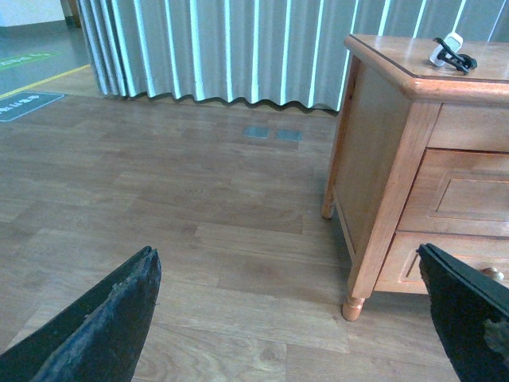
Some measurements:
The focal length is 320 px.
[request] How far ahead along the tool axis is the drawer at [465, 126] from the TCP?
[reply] 32.4 cm.
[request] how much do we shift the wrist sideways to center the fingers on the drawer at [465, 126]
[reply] Right 26.8 cm.
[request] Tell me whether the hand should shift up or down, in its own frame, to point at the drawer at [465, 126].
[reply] Down.
